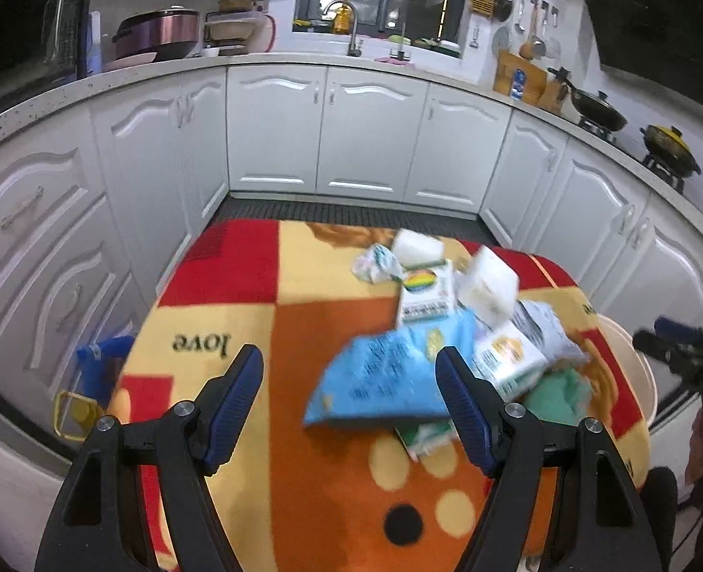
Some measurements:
Give an estimate of the distance between point (x=271, y=176) and the blurred blue packet at pixel (x=382, y=378). -> approx. 141.7 centimetres
depth of the blurred blue packet at pixel (x=382, y=378) -> approx. 17.9 centimetres
Is it more than 80 centimetres from the camera to point (x=424, y=145)? (yes/no) -> yes
State how much farther from the camera point (x=346, y=447) is than point (x=445, y=365). -> approx. 9.1 centimetres
Next, the distance between point (x=474, y=503) and point (x=346, y=447). -> approx. 10.9 centimetres
the depth at point (x=439, y=184)? -> approx. 145.4 centimetres
Which has more distance from the camera: point (x=300, y=297) or point (x=271, y=176)? -> point (x=271, y=176)
how far is it point (x=445, y=365) to point (x=439, y=184) -> approx. 152.8 centimetres
